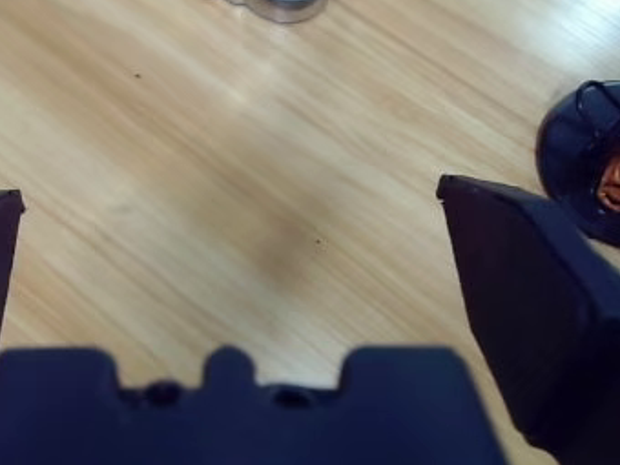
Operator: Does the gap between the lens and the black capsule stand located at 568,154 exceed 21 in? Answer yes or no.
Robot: No.
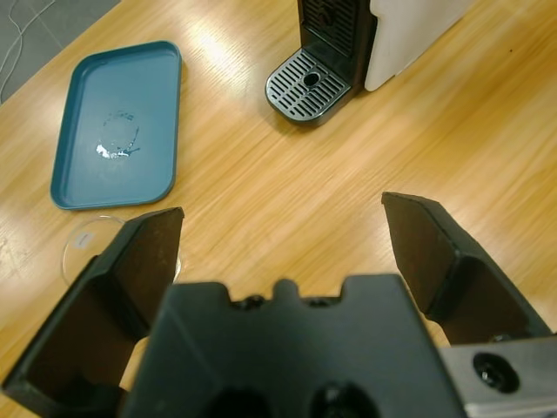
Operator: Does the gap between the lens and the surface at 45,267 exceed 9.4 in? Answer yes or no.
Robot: Yes.
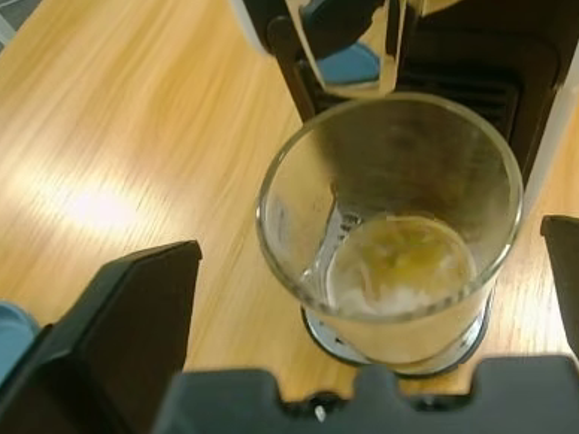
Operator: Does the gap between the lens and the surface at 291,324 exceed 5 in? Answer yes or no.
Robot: Yes.
